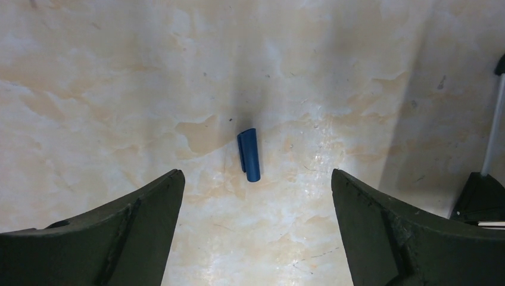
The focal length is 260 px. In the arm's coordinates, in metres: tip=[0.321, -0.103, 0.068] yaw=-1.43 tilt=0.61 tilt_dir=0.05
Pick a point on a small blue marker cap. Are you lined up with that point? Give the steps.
Small blue marker cap: at (246, 138)
Where the gripper would land if lowered straight down: (252, 152)
Error right in the picture ≈ -0.005 m
Error up in the picture ≈ 0.011 m
Picture right, in the arm's axes = (cos(yaw), sin(yaw)) = (cos(-1.43), sin(-1.43)) = (0.140, -0.990)
Picture up, in the arm's axes = (-sin(yaw), cos(yaw)) = (0.990, 0.140)
Move = error right × picture right + error up × picture up = -0.005 × (0.140, -0.990) + 0.011 × (0.990, 0.140) = (0.010, 0.006) m
New position = tip + move = (0.321, -0.103) + (0.010, 0.006) = (0.331, -0.097) m
Distance to move = √(0.010² + 0.006²) = 0.012 m
Lined up (within 0.02 m)? 0.012 < 0.02, so yes
